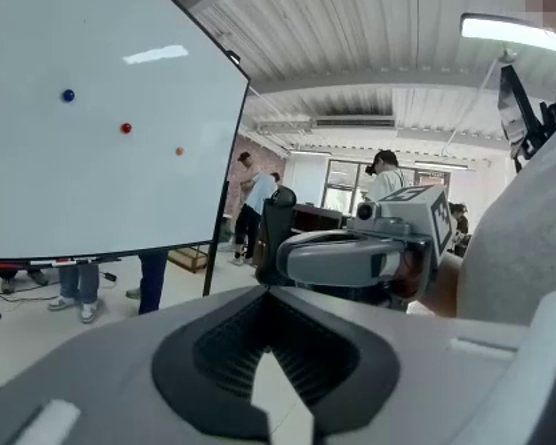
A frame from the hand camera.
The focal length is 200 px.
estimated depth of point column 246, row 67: 2.49 m.
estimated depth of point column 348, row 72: 2.23 m.
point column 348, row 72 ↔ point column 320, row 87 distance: 0.45 m.
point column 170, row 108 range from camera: 0.58 m.
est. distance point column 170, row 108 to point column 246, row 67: 2.75 m.
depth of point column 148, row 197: 0.62 m.
